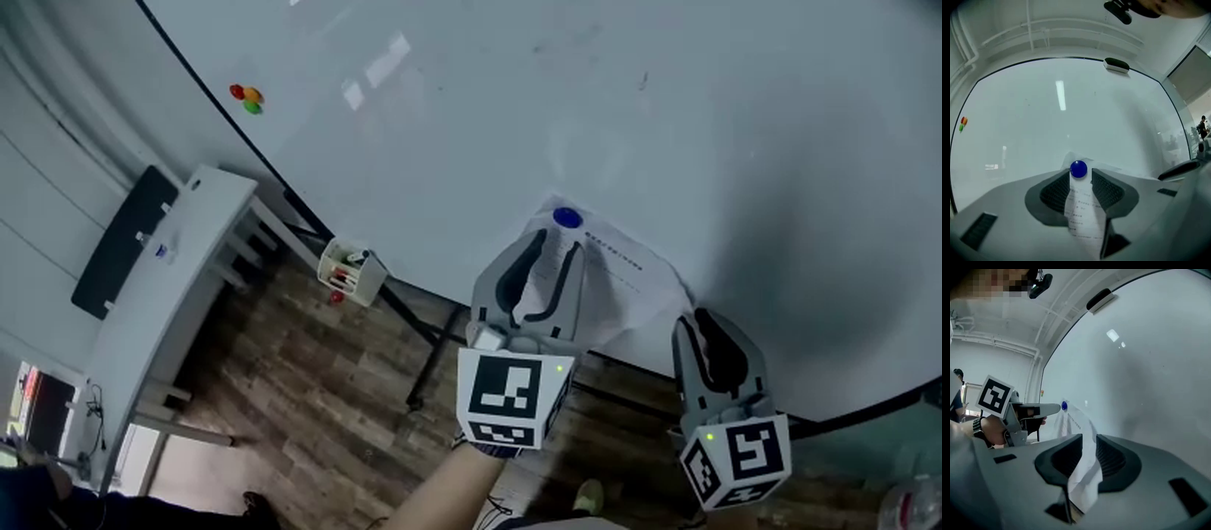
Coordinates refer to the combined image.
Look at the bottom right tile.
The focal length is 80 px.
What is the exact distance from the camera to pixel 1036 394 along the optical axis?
187.1 centimetres

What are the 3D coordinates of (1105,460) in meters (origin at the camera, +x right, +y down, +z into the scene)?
(0.029, 0.074, 0.076)

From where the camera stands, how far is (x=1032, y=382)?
6.080ft

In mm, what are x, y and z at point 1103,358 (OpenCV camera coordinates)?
(47, -88, 147)

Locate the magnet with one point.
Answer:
(1064,406)

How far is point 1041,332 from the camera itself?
1539 millimetres

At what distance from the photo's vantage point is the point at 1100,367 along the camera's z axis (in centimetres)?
15.0

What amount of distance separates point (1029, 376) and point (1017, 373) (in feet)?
1.100

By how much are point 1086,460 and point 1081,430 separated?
7.1 cm

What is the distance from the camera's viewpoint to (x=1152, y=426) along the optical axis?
0.231 ft

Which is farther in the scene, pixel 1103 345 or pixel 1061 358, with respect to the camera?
pixel 1061 358

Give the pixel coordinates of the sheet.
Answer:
(1082, 472)

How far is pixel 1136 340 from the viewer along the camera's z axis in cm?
9.0

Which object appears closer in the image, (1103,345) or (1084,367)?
(1103,345)

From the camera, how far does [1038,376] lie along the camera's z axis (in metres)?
1.953

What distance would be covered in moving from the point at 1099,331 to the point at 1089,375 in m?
0.127

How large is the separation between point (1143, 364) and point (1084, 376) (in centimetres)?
13.3

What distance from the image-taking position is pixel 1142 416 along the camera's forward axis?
0.083 metres

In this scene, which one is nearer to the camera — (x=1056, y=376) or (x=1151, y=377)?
(x=1151, y=377)
